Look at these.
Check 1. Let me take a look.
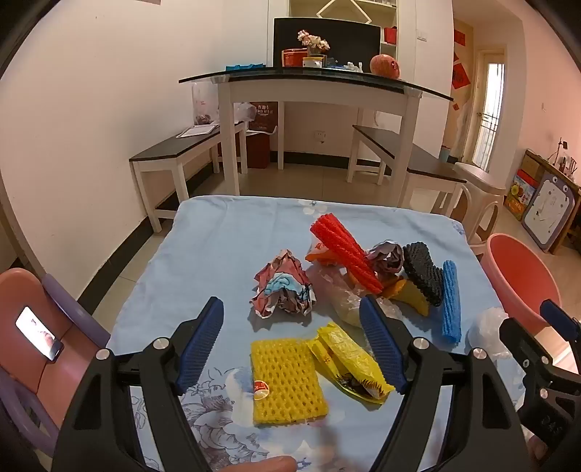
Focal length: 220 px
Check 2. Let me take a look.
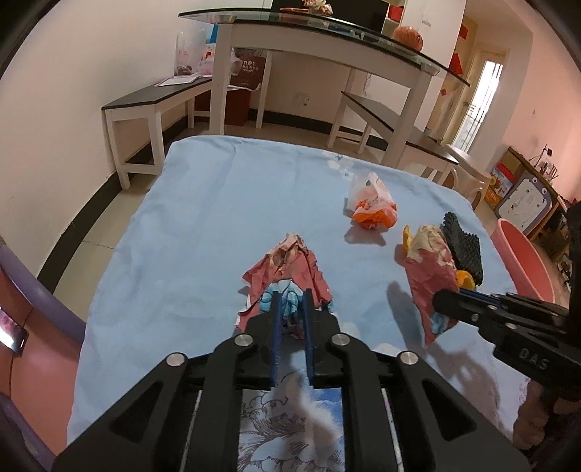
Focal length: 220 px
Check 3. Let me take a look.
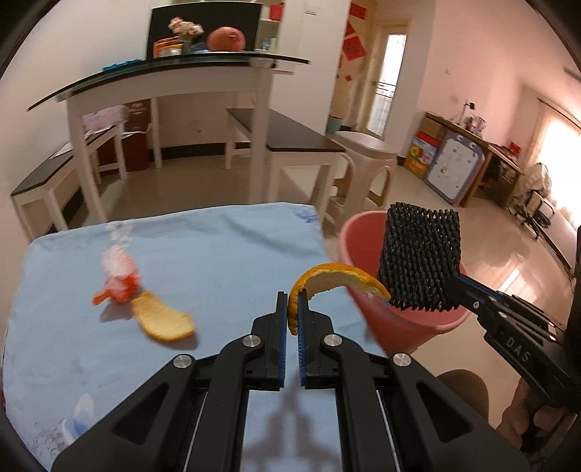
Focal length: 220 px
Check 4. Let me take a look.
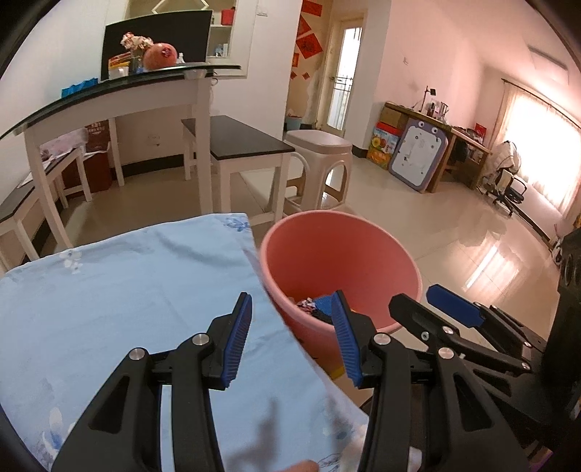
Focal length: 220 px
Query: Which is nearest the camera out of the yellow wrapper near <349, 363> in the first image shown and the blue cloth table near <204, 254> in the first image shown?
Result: yellow wrapper
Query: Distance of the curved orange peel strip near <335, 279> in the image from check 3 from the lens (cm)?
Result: 12.6
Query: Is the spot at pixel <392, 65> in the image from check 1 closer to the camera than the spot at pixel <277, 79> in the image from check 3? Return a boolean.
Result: true
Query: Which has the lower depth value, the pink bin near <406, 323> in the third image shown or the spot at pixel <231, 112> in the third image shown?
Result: pink bin near <406, 323> in the third image shown
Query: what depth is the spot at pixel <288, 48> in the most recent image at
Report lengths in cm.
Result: 132.8
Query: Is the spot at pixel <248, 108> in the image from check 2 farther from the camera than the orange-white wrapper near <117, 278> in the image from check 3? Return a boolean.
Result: true
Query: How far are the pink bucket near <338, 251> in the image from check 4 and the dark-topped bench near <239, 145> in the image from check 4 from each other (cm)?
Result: 61.3
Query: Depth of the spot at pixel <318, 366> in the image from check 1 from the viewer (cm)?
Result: 18.1
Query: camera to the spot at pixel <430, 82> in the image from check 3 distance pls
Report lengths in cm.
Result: 163.3
